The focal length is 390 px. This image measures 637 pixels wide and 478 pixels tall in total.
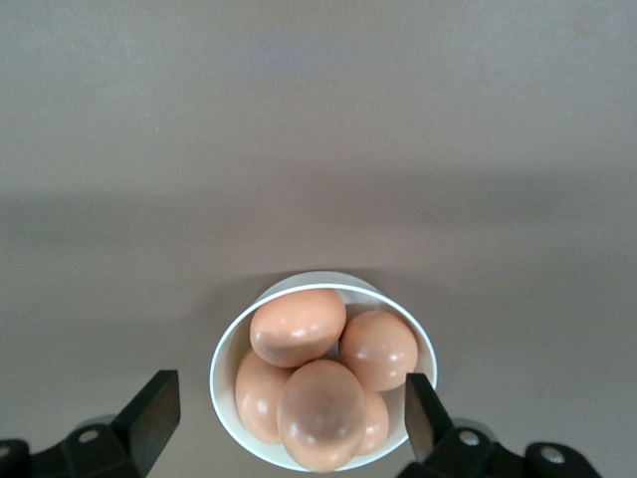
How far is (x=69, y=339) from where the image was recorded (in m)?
0.240

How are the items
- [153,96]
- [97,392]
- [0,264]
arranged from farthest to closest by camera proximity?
[97,392]
[0,264]
[153,96]

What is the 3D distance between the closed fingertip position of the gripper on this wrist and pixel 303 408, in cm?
2.4

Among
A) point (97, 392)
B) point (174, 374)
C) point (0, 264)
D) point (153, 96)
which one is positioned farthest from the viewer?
point (97, 392)

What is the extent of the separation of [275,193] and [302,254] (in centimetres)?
3.9

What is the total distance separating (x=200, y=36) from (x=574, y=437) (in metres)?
0.359

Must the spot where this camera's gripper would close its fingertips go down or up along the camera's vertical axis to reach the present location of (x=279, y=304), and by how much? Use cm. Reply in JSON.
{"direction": "up", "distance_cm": 2.7}

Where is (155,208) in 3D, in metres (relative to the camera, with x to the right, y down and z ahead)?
(-0.093, -0.018, 0.217)

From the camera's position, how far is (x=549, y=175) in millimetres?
219

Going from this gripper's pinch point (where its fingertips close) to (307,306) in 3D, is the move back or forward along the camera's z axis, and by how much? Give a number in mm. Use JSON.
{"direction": "forward", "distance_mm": 38}

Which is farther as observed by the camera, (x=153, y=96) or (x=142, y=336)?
(x=142, y=336)

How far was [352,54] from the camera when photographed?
197 mm

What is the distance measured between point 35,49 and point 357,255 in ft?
0.652

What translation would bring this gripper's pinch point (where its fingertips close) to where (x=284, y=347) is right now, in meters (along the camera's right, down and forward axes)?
(-0.008, -0.005, 0.033)

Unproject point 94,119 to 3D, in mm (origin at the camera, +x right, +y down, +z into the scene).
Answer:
(-120, -64, 202)

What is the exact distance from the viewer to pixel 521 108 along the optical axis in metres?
0.207

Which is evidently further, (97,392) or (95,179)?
(97,392)

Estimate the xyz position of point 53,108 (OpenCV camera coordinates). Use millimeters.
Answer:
(-140, -69, 199)

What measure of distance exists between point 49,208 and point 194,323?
0.105 m

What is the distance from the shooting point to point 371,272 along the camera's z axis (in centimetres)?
23.3

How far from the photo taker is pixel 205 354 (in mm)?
247

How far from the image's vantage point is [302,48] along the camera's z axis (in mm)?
195

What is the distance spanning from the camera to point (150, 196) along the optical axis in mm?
215

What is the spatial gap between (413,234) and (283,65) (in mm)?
118

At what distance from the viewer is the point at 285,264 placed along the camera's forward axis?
23.0cm

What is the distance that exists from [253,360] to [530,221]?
0.591 feet

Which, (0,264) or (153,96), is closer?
(153,96)
